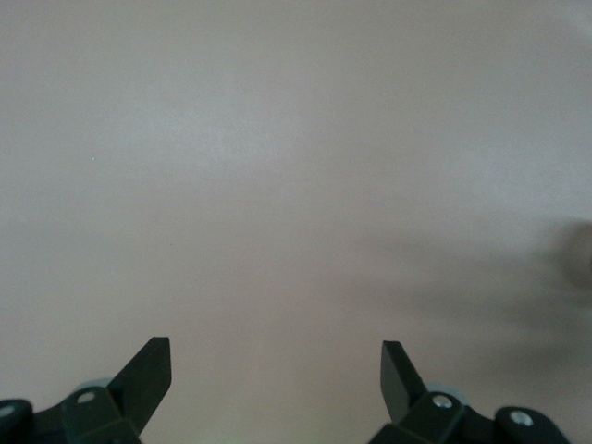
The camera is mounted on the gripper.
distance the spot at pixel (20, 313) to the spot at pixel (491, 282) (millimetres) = 870
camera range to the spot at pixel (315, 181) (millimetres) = 621
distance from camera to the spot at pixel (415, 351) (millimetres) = 636
